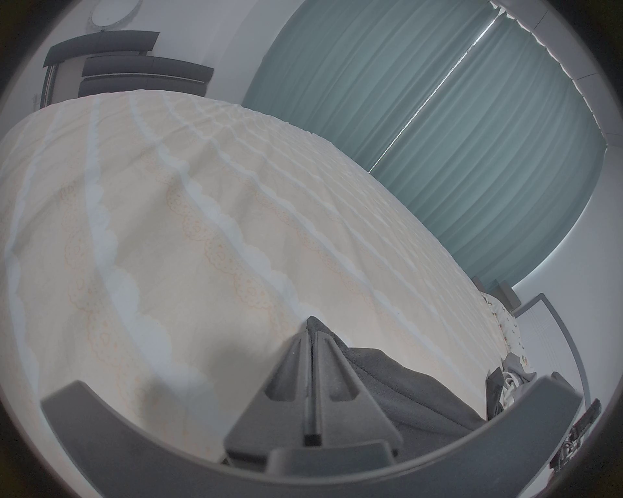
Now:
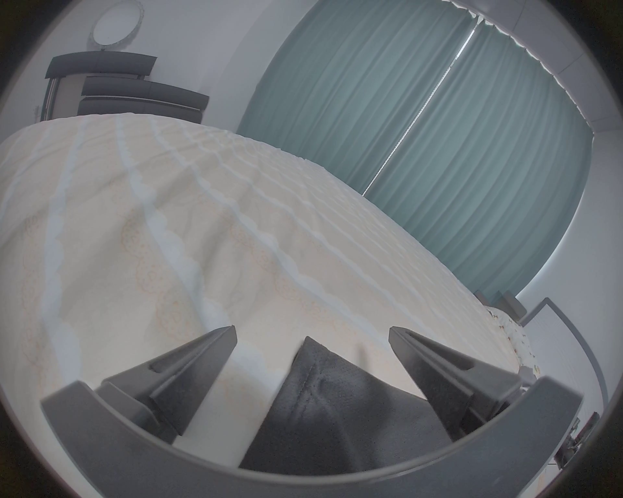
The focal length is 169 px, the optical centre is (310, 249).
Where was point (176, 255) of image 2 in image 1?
[215, 212]
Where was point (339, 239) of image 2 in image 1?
[345, 210]
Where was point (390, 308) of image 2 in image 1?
[387, 271]
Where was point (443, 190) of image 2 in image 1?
[448, 174]
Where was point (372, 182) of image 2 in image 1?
[378, 160]
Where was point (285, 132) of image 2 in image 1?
[292, 106]
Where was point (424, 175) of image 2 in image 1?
[431, 157]
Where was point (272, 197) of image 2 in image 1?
[286, 170]
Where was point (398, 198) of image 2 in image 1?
[403, 178]
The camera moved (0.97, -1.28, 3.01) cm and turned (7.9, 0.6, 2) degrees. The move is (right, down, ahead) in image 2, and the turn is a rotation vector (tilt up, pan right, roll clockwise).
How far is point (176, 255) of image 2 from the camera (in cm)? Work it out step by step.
Match in image 1: (215, 212)
Lens distortion: too large to triangulate
Depth by eye ~ 8.9 cm
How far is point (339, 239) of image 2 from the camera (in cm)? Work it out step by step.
Match in image 1: (345, 210)
Lens distortion: small
With the camera's turn undone = (345, 210) rotated by (-7.9, -0.6, -2) degrees = (341, 233)
Shift in y = 233 - 239 = -6 px, too small to triangulate
Depth by eye ~ 24.7 cm
